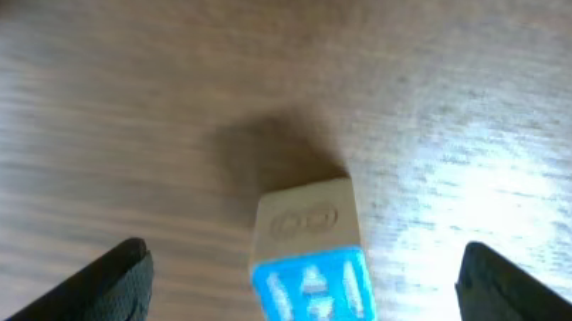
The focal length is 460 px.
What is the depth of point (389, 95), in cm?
13.3
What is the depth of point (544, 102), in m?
0.134
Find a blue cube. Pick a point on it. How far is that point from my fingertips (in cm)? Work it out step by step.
Where the fingertips would meet: pixel (301, 264), depth ≈ 9.5 cm
Blue cube: pixel (314, 289), depth ≈ 12.1 cm
Ahead = object depth - fingertip depth = 12.1 - 9.5 = 2.6 cm
Right of the fingertips ≈ 0.3 cm
Down from the fingertips ≈ 1.6 cm
Distance = √(ahead² + right² + down²) = √(2.6² + 0.3² + 1.6²) = 3.1 cm
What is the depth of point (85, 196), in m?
0.148
